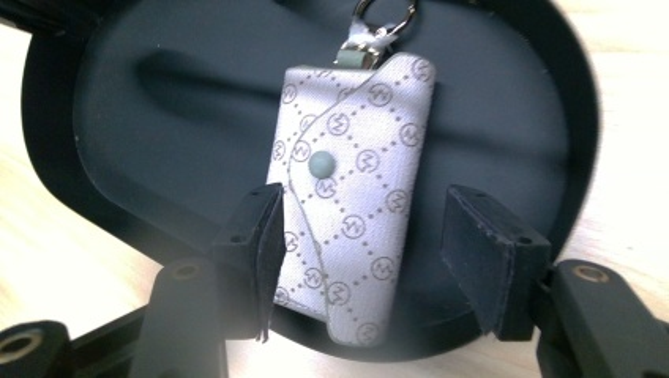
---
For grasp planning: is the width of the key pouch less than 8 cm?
Yes
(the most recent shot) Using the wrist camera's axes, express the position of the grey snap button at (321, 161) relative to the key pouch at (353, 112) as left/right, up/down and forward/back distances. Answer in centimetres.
left by 1.2, down by 1.8 and forward by 0.1
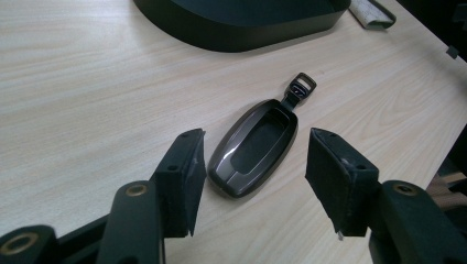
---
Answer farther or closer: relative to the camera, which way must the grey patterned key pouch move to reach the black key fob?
closer
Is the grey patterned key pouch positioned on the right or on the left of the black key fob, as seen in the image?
right
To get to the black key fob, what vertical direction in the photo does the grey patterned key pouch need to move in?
down
